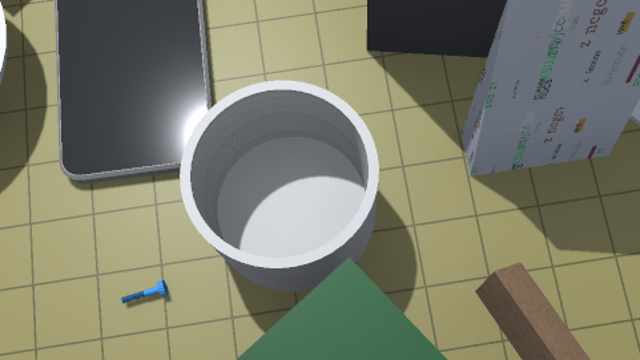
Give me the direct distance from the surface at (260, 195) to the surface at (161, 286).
about 58 millimetres
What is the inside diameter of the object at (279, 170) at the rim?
about 67 millimetres
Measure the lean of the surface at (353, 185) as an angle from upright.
about 89°
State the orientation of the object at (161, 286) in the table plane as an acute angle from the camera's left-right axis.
about 17°
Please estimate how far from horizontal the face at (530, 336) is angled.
about 89°
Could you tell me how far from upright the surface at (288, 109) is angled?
about 1°
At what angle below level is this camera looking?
about 70°
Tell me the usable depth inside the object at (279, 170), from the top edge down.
about 45 millimetres
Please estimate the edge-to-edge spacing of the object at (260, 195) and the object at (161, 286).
about 28 millimetres
